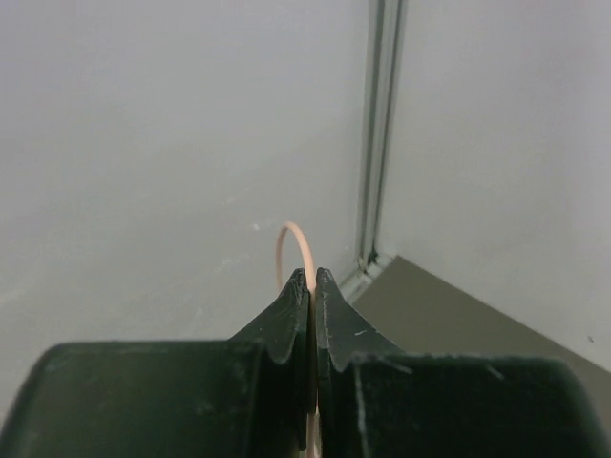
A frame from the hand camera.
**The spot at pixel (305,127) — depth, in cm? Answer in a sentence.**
Along the camera's viewing axis, the spot at pixel (305,127) is 41.3 centimetres out.

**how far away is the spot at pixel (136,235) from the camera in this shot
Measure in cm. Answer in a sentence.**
The depth at the spot at pixel (136,235) is 31.4 centimetres.

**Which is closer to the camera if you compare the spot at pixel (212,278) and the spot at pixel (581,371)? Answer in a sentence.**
Between the spot at pixel (581,371) and the spot at pixel (212,278), the nearer to the camera turns out to be the spot at pixel (212,278).

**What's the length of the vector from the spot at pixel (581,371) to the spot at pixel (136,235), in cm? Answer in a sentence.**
The spot at pixel (136,235) lies at a distance from the spot at pixel (581,371) of about 56.9 centimetres.

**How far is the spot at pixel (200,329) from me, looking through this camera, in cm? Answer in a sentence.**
In this image, the depth of the spot at pixel (200,329) is roughly 43.5 centimetres.

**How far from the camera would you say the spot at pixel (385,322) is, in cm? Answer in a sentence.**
From where the picture was taken, the spot at pixel (385,322) is about 55.9 centimetres away.

